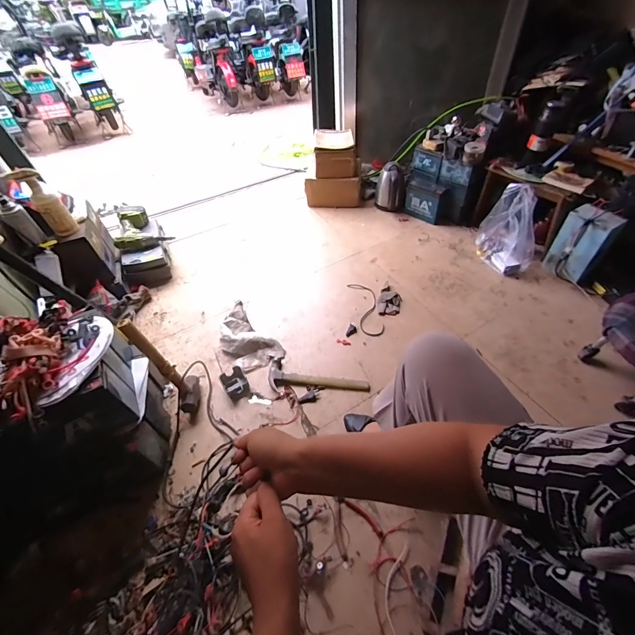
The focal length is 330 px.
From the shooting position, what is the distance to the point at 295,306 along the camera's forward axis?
130.7cm

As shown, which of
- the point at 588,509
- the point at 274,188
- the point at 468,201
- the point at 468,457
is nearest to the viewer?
the point at 588,509

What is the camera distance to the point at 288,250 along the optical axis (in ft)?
5.081

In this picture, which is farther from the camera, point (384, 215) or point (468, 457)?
point (384, 215)

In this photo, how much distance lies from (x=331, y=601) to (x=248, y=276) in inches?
44.47

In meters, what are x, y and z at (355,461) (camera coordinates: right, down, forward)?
(0.043, 0.161, 0.375)

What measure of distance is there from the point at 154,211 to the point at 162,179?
1.057ft

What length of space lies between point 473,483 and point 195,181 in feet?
7.961

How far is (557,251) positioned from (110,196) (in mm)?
2473

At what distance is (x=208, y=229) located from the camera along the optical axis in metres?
1.749

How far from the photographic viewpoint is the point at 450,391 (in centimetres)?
51.3

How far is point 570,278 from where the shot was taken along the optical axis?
1.280 meters

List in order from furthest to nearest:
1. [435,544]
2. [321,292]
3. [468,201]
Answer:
[468,201] > [321,292] > [435,544]

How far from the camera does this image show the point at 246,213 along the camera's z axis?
6.011 ft

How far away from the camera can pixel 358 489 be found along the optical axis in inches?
14.85

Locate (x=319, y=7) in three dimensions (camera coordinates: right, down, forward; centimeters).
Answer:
(1.1, -151.2, 153.8)

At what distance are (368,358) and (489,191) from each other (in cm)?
98.2

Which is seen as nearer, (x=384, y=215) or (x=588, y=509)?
(x=588, y=509)

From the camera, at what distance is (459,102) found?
1.532 m

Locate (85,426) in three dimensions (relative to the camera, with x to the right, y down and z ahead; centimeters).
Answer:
(-49.9, 23.4, 75.6)

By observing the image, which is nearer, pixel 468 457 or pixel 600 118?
pixel 468 457

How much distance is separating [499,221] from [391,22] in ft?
3.279

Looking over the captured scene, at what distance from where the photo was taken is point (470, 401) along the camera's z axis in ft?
1.650
